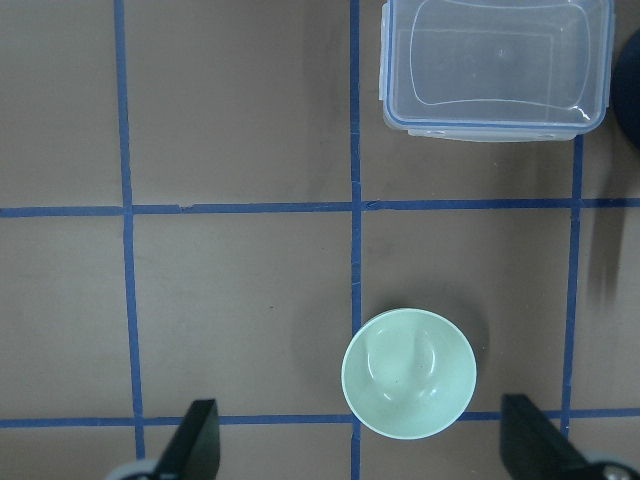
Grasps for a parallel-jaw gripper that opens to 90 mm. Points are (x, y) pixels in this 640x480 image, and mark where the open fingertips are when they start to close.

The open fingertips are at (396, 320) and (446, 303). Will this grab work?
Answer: No

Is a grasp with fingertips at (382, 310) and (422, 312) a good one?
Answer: No

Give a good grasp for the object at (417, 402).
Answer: [[432, 359], [483, 357]]

